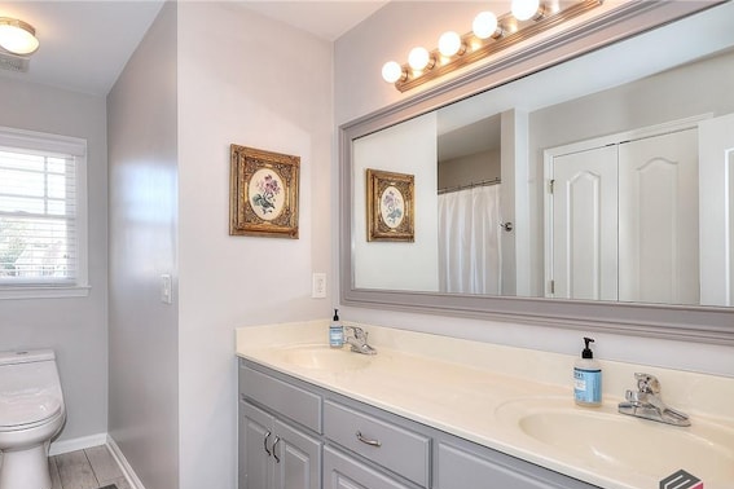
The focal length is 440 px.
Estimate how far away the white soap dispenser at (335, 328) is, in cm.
212.1
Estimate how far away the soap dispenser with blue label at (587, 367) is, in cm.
121.3
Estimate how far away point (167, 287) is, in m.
1.99
